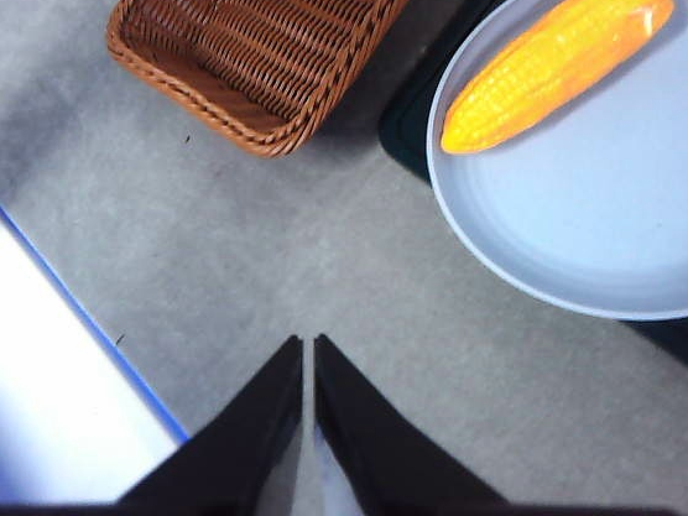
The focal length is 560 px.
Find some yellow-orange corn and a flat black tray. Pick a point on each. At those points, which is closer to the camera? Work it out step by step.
Yellow-orange corn: pixel (558, 52), depth: about 28.8 cm
Flat black tray: pixel (408, 108), depth: about 36.1 cm
Depths: 28.8 < 36.1
Closer: yellow-orange corn
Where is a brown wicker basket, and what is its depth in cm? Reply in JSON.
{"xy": [271, 45], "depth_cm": 40.6}
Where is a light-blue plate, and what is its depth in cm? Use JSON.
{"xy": [594, 220], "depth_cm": 30.3}
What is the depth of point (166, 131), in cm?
43.9
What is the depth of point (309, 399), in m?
0.335
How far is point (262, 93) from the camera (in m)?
0.403
